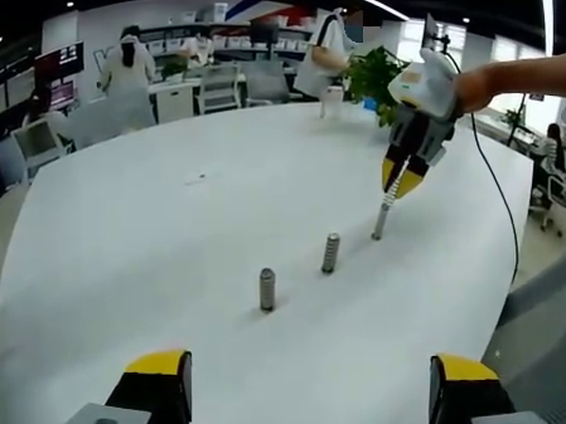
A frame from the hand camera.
The distance between the camera and the pins seen at [269, 288] comes out to 260 millimeters.
The camera sees pixel [180, 403] at a depth of 72 millimeters.
Pixel [294, 55] is at a depth of 5285 millimeters.
The photo places pixel [488, 384] at a depth of 60 millimeters.
The additional distance from the camera to pixel [313, 14], beyond pixel [325, 194], is 4717 millimeters.
